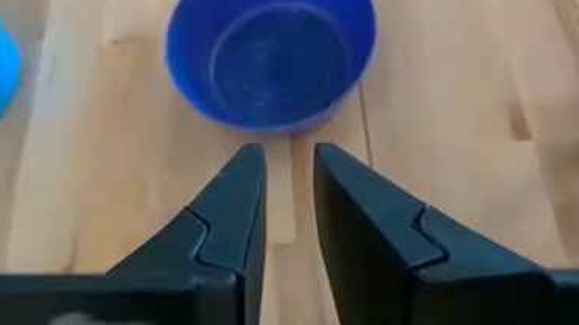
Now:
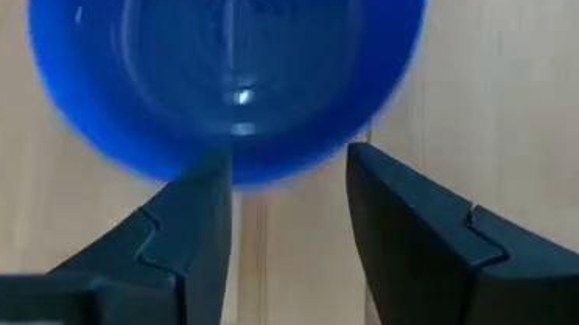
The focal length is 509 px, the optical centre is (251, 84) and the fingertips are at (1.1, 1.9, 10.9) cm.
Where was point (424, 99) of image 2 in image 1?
[391, 87]
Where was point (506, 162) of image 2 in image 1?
[446, 118]
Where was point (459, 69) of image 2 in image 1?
[410, 70]
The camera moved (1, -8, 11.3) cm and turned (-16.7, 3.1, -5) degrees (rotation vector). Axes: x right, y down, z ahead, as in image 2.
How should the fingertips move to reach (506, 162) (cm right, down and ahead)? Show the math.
Same point in image 1: (446, 118)
Lens distortion: small
Corrected for the turn = (446, 118) rotated by (16.7, -3.1, 5) degrees = (421, -15)
Disparity in y = -15 − 162 = -177 px
Pixels from centre = -15 − 84 = -99 px
Depth = (focal length × move down − pixels from centre × move ahead) ÷ disparity = (509 × (-8) − (-99) × 11.3) ÷ (-177) = (-4072 − (-1118.7)) ÷ (-177) = -2953.3 ÷ (-177) = 16.7 cm
Right of the camera = (x − centre x) × depth ÷ focal length = (506 − 251) × 16.7 ÷ 509 = 8.4 cm
Down from the camera = (y − centre y) × depth ÷ focal length = (162 − 84) × 16.7 ÷ 509 = 2.6 cm
Offset = (right, down, depth) − fingertips = (8.4, 2.6, 16.7) − (1.1, 1.9, 10.9) = (7.3, 0.7, 5.8) cm
Would closing now pinch that exact spot? no
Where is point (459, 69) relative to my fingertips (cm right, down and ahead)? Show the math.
Same point in image 1: (410, 70)
Lens distortion: small
Corrected for the turn = (410, 70) rotated by (16.7, -3.1, 5) degrees = (394, -69)
Disparity in y = -69 − 69 = -138 px
Pixels from centre = -69 − 84 = -153 px
Depth = (focal length × move down − pixels from centre × move ahead) ÷ disparity = (509 × (-8) − (-153) × 11.3) ÷ (-138) = (-4072 − (-1728.9)) ÷ (-138) = -2343.1 ÷ (-138) = 17.0 cm
Right of the camera = (x − centre x) × depth ÷ focal length = (459 − 251) × 17.0 ÷ 509 = 6.9 cm
Down from the camera = (y − centre y) × depth ÷ focal length = (69 − 84) × 17.0 ÷ 509 = -0.5 cm
Offset = (right, down, depth) − fingertips = (6.9, -0.5, 17.0) − (1.1, 1.9, 10.9) = (5.8, -2.4, 6.1) cm
Would closing now pinch that exact spot? no
